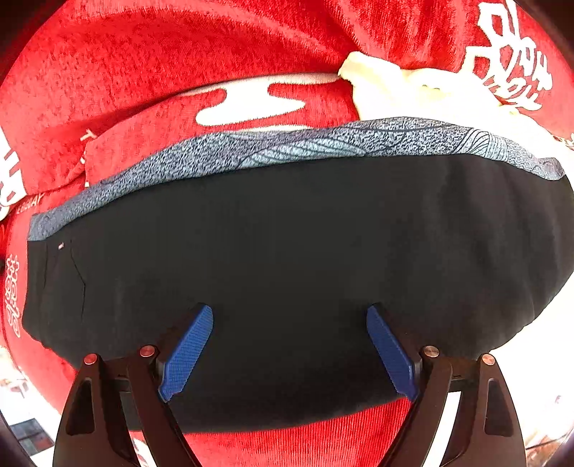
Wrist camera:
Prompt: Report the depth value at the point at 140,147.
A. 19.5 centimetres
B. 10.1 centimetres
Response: A. 19.5 centimetres

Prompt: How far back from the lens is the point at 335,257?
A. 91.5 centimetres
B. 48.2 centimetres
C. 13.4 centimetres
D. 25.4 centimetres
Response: C. 13.4 centimetres

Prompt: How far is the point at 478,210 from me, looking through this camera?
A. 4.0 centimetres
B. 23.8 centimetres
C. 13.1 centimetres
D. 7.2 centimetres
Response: C. 13.1 centimetres

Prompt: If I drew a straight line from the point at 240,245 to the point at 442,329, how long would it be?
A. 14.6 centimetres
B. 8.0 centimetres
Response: A. 14.6 centimetres

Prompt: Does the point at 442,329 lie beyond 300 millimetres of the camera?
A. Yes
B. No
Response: B. No

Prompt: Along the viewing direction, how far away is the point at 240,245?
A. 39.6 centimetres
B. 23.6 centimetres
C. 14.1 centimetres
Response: C. 14.1 centimetres

